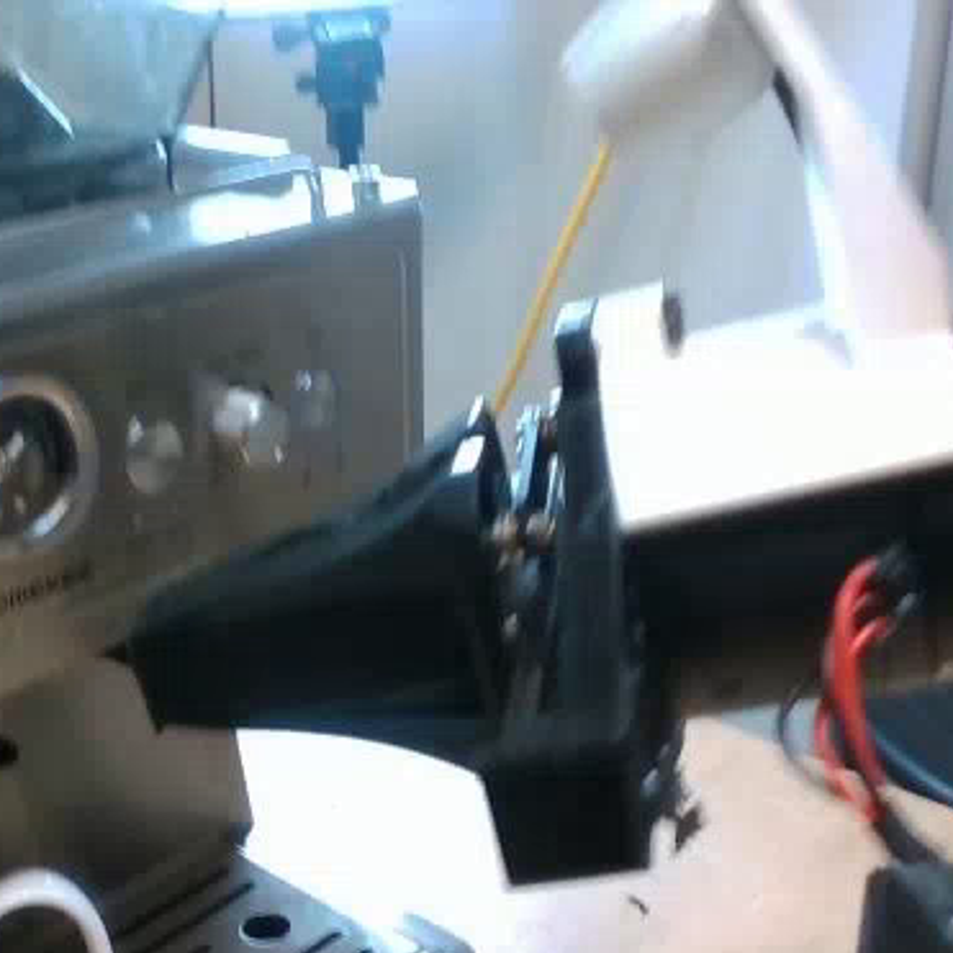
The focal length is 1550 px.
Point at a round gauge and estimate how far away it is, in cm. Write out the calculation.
Location: (16, 448)
Edge pixels: (10, 557), (28, 375)
Size in the image = √((28 - 10)² + (557 - 375)²) = 183 px
Real size ≈ 4.5 cm
Distance from the camera = focal length × real size / size in the image = 1550 × 4.5 / 183 = 38.1 cm
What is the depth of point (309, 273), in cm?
43.0
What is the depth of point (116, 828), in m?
0.59
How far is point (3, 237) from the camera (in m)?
0.40
